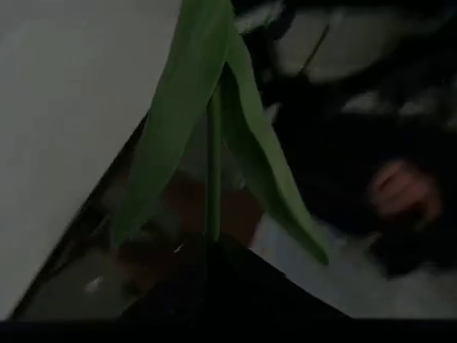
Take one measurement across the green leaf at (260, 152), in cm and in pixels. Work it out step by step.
Physical size ~ 1.5 cm
Edge pixels: (237, 161), (279, 145)
Size in the image = sqrt((279 - 237)**2 + (161 - 145)**2) = 45 px
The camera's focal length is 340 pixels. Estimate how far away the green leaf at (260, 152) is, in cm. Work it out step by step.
Depth = focal length * physical size / size in the image = 340 * 1.5 / 45 = 11.3 cm
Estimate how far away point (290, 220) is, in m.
0.118
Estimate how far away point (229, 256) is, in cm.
8.3
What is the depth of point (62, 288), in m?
0.466
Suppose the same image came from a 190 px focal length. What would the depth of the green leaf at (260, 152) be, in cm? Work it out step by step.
Depth = focal length * physical size / size in the image = 190 * 1.5 / 45 = 6.3 cm
